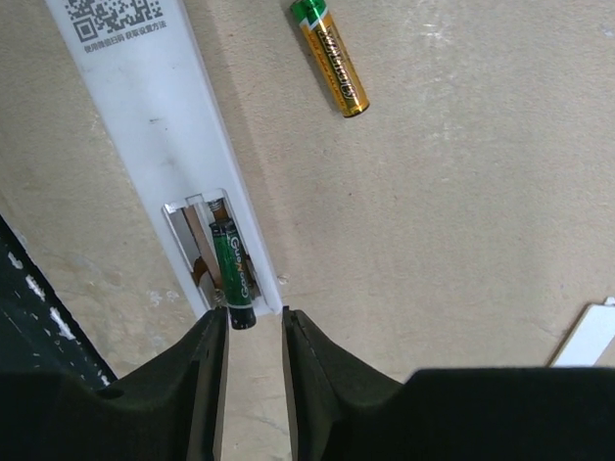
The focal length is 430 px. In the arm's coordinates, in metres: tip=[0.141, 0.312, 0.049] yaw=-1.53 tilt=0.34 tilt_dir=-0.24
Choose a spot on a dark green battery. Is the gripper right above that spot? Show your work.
Dark green battery: at (228, 246)
Spot straight below the gripper: (252, 278)
Error right in the picture ≈ -0.008 m
Error up in the picture ≈ 0.014 m
Picture right, in the arm's axes = (cos(yaw), sin(yaw)) = (cos(-1.53), sin(-1.53)) = (0.041, -0.999)
Picture up, in the arm's axes = (-sin(yaw), cos(yaw)) = (0.999, 0.041)
Move = error right · picture right + error up · picture up = -0.008 · (0.041, -0.999) + 0.014 · (0.999, 0.041) = (0.014, 0.009) m
Goal = tip + move = (0.141, 0.312) + (0.014, 0.009) = (0.155, 0.321) m
Length of the move = √(0.014² + 0.009²) = 0.017 m
Lined up (within 0.02 m)? 0.017 < 0.02, so yes
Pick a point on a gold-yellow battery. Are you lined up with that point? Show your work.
Gold-yellow battery: at (338, 69)
Spot straight below the gripper: (252, 278)
Error right in the picture ≈ 0.030 m
Error up in the picture ≈ 0.075 m
Picture right, in the arm's axes = (cos(yaw), sin(yaw)) = (cos(-1.53), sin(-1.53)) = (0.041, -0.999)
Picture up, in the arm's axes = (-sin(yaw), cos(yaw)) = (0.999, 0.041)
Move = error right · picture right + error up · picture up = 0.030 · (0.041, -0.999) + 0.075 · (0.999, 0.041) = (0.076, -0.027) m
Goal = tip + move = (0.141, 0.312) + (0.076, -0.027) = (0.217, 0.285) m
Length of the move = √(0.076² + (-0.027)²) = 0.081 m
Lined up (within 0.02 m)? 0.081 ≥ 0.02, so no
